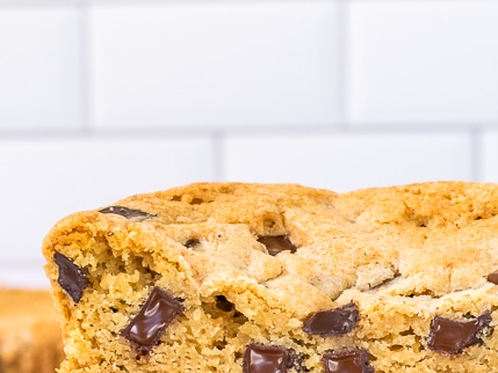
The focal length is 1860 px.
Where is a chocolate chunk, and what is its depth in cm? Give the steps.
Pixel: (152, 321)
Opposite edges: (134, 349), (171, 294)
Size in pixels = sqrt((171 - 134)^2 + (349 - 294)^2) = 66 px
Actual size: about 1.2 cm
Depth = focal length * actual size / size in pixels = 1860 * 1.2 / 66 = 33.8 cm
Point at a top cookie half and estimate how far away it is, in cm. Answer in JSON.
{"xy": [332, 293], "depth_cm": 36.1}
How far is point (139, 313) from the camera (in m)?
0.349
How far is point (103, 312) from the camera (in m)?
0.351
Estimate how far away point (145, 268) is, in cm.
35.3
